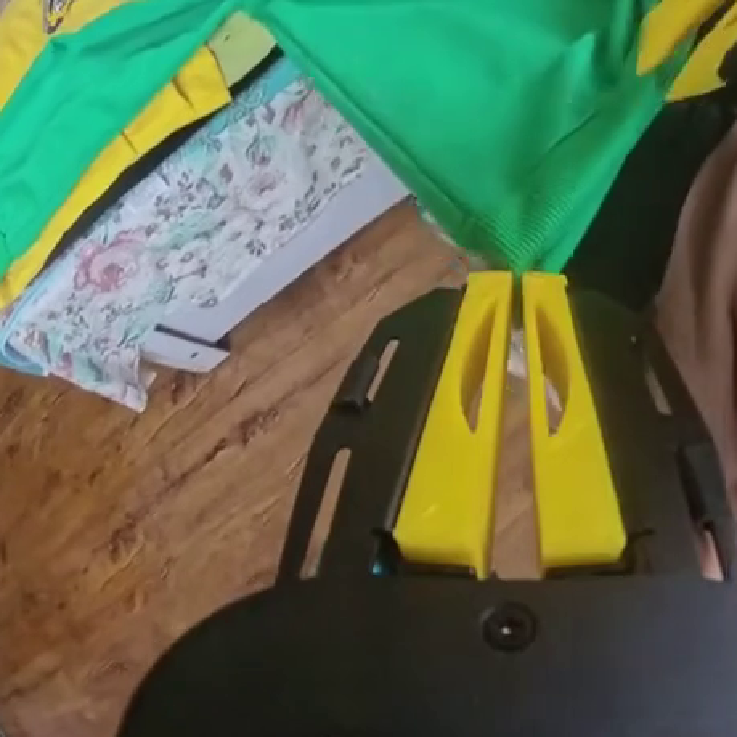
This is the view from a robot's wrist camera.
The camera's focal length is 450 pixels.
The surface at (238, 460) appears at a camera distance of 925 mm.
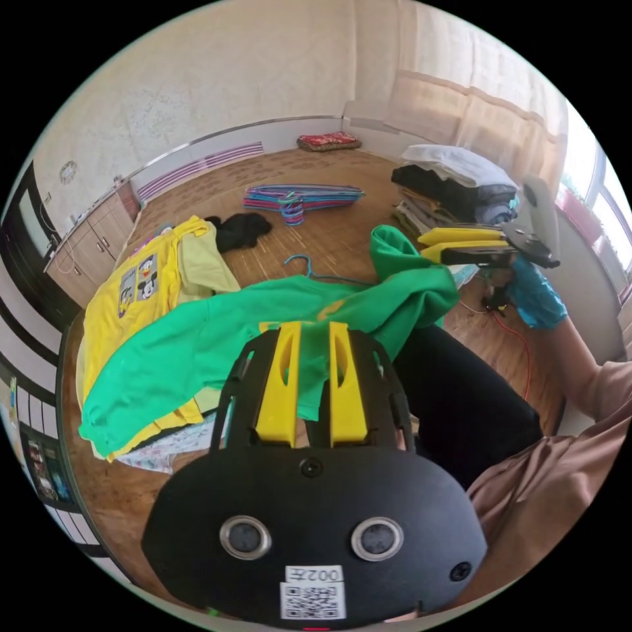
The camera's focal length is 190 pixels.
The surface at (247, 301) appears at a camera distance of 312 mm.
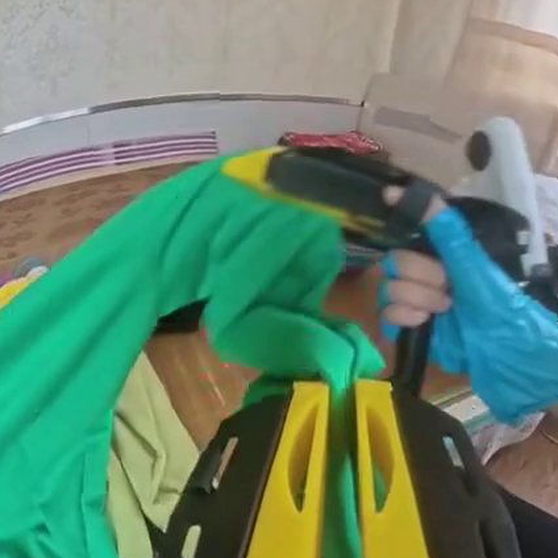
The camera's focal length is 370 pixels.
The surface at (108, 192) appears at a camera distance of 1521 mm.
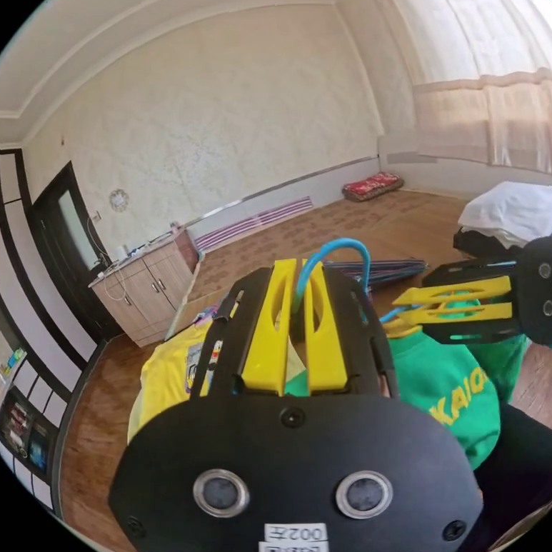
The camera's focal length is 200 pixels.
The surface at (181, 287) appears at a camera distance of 1675 mm.
